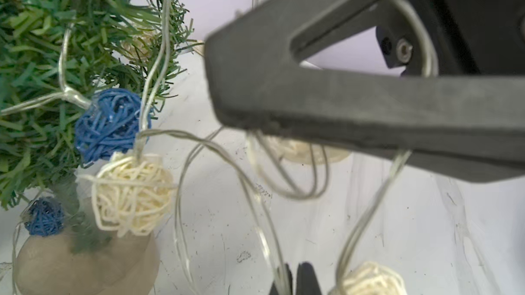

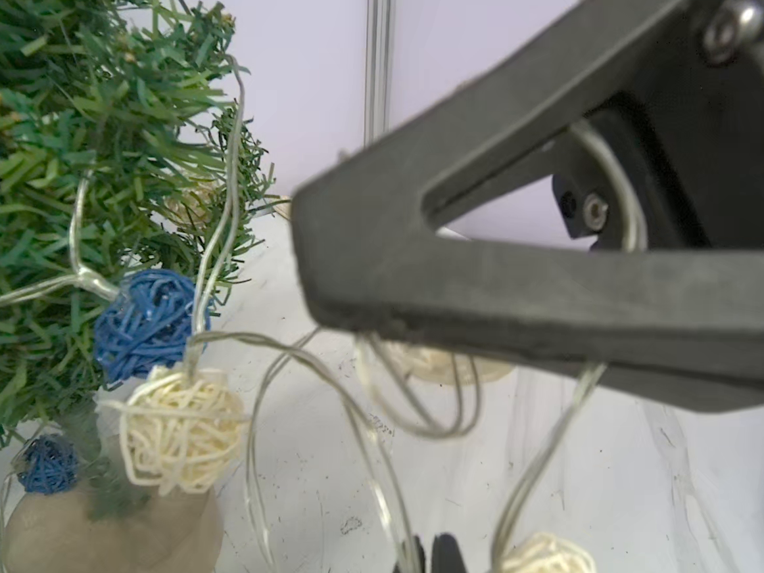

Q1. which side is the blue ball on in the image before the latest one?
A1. left

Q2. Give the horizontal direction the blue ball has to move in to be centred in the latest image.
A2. right

